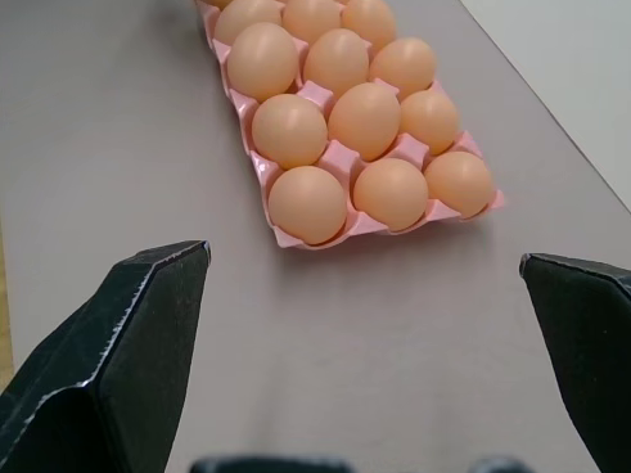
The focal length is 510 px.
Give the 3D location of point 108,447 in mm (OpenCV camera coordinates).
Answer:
(-25, 25, 62)

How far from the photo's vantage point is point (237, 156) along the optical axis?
0.987 ft

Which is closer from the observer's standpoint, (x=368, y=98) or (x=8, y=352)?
(x=8, y=352)

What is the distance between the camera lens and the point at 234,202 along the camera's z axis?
0.28 meters

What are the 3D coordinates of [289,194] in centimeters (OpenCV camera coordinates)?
(-1.2, -2.0, 24.1)

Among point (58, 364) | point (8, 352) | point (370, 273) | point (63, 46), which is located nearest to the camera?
point (58, 364)

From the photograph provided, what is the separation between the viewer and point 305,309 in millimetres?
245

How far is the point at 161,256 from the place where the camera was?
85mm

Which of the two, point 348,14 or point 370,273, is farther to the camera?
point 348,14

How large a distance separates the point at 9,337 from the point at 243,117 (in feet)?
0.49

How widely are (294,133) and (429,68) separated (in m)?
0.12

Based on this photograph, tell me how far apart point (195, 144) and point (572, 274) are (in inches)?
9.88

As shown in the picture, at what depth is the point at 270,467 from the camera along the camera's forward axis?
5.1 cm

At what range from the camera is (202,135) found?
30.5 centimetres

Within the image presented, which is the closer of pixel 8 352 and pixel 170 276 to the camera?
pixel 170 276

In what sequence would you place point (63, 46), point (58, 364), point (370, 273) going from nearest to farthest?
point (58, 364) → point (370, 273) → point (63, 46)

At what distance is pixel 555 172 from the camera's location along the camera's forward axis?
33.2 centimetres

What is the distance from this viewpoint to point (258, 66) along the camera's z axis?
27.9 centimetres

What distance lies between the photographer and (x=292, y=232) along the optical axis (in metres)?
0.24

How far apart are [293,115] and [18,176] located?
0.14 meters

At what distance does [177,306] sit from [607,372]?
0.07 metres

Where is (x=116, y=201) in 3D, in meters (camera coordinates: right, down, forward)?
(-0.103, -0.018, 0.266)

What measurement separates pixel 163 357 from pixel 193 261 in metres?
0.02
